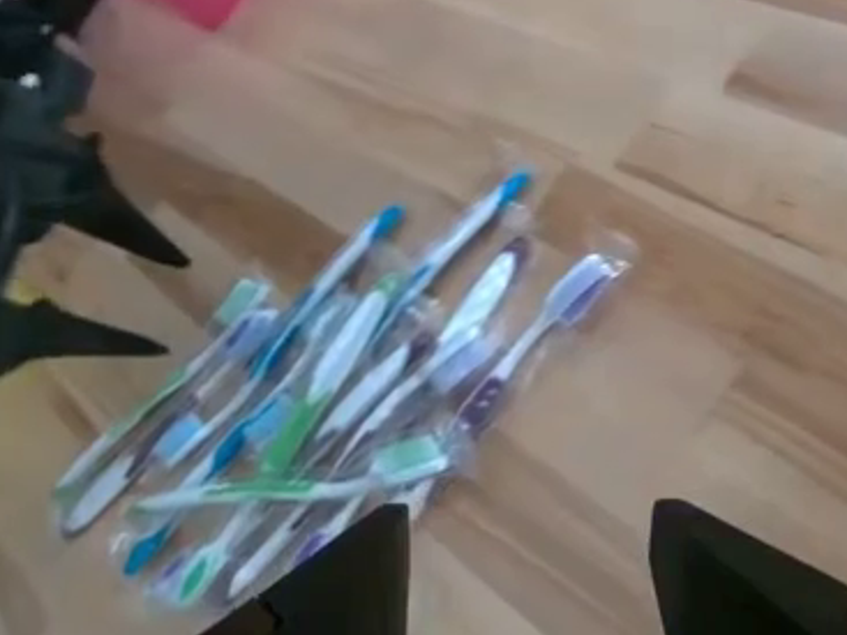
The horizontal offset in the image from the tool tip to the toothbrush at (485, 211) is 0.004 m left.
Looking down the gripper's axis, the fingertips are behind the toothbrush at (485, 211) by 0.257 m.
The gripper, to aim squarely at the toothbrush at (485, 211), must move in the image up.
